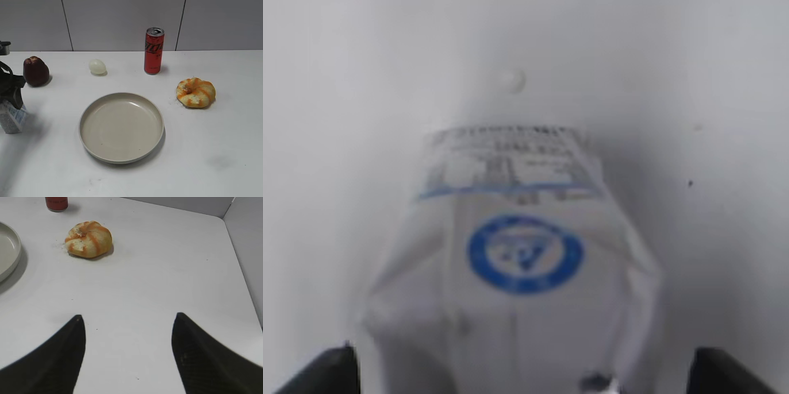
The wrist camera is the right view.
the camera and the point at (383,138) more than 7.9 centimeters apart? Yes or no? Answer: yes
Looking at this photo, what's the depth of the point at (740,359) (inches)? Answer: 7.6 inches
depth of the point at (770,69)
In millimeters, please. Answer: 176 millimeters
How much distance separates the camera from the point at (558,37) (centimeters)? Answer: 17.4 centimeters
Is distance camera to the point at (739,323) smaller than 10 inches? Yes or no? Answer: yes
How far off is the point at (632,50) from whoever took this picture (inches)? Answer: 6.9 inches
